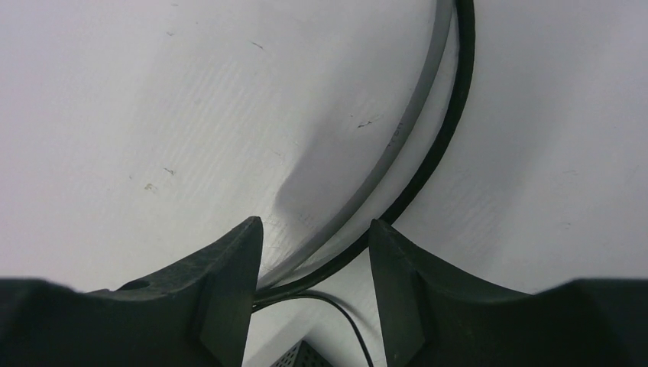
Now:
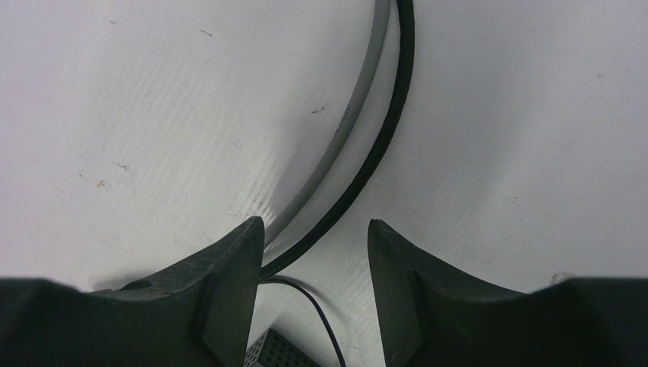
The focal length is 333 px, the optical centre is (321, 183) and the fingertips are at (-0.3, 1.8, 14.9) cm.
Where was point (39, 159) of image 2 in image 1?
[94, 160]
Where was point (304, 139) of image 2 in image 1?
[349, 153]
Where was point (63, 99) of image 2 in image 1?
[119, 105]
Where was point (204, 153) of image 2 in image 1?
[248, 162]
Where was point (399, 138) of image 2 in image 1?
[450, 155]
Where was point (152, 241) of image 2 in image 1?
[193, 245]
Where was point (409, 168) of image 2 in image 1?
[456, 187]
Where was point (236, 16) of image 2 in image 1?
[287, 29]
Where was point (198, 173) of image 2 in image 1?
[241, 181]
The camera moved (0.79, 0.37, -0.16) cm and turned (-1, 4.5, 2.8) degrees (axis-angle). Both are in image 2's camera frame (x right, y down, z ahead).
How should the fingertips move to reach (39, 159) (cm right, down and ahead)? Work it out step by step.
Same point in image 1: (94, 160)
Lens distortion: small
Without the rotation = (94, 160) rotated by (1, -4.5, -2.8) degrees = (52, 165)
Disparity in x = 52 - 39 = 13 px
Pixels from centre = 52 - 321 = -269 px
Depth = (focal length * move right - pixels from centre * move ahead) / disparity = (333 * 0.79 - (-269) * (-0.16)) / 13 = (263.07 - 43.04) / 13 = 220.03 / 13 = 16.9 cm
Right of the camera: about -14.6 cm
Down from the camera: about -1.2 cm
From the fingertips = (right, down, depth) - fingertips = (-14.6, -1.2, 16.9) - (-0.3, 1.8, 14.9) = (-14.3, -3.0, 2.0) cm
Between the fingers? no
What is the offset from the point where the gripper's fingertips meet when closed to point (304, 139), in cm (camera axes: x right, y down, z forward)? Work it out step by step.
Same point in image 1: (349, 153)
Lens distortion: small
Without the rotation = (349, 153) rotated by (1, -4.5, -2.8) degrees = (321, 147)
Disparity in x = 321 - 304 = 17 px
Pixels from centre = 321 - 321 = 0 px
Depth = (focal length * move right - pixels from centre * move ahead) / disparity = (333 * 0.79 - 0 * (-0.16)) / 17 = (263.07 - 0) / 17 = 263.07 / 17 = 15.5 cm
Right of the camera = (x - centre x) * depth / focal length = (304 - 321) * 15.5 / 333 = -0.8 cm
Down from the camera = (y - centre y) * depth / focal length = (139 - 183) * 15.5 / 333 = -2.0 cm
From the fingertips = (right, down, depth) - fingertips = (-0.8, -2.0, 15.5) - (-0.3, 1.8, 14.9) = (-0.5, -3.8, 0.6) cm
Between the fingers? no
